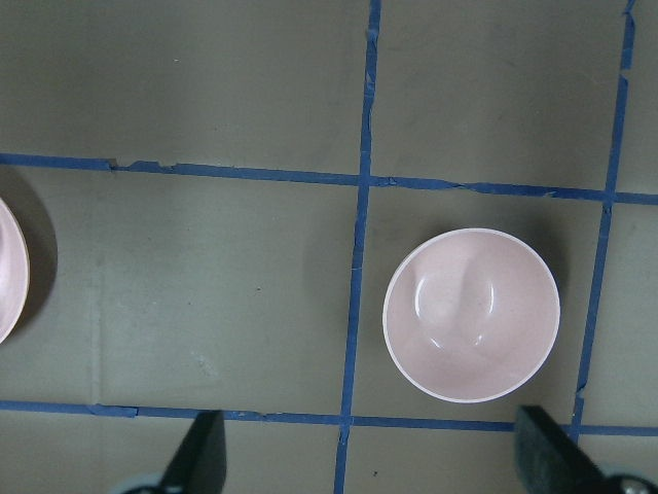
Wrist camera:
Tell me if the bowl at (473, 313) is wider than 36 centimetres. No
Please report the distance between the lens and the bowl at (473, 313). Approximately 45.9 centimetres
